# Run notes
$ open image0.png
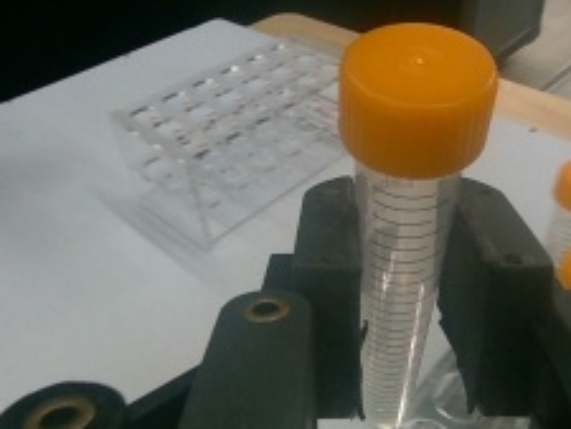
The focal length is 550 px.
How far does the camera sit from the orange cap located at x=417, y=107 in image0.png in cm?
6.2
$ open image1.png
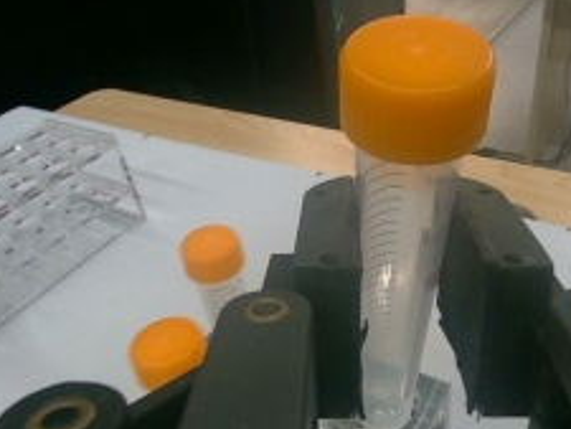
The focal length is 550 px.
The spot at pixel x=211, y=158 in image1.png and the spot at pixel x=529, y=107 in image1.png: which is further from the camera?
spot at pixel x=529, y=107 in image1.png
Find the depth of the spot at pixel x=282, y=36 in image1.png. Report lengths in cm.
155.8
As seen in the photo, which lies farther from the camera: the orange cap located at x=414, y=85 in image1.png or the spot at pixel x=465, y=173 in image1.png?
spot at pixel x=465, y=173 in image1.png
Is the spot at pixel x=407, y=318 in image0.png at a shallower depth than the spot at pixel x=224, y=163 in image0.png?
yep
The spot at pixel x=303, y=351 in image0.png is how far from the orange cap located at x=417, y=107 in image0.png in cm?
3.1
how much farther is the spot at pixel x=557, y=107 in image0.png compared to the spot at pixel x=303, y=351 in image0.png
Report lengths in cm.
42.9
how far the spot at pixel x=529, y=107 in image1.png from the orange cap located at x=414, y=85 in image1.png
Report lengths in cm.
210.2
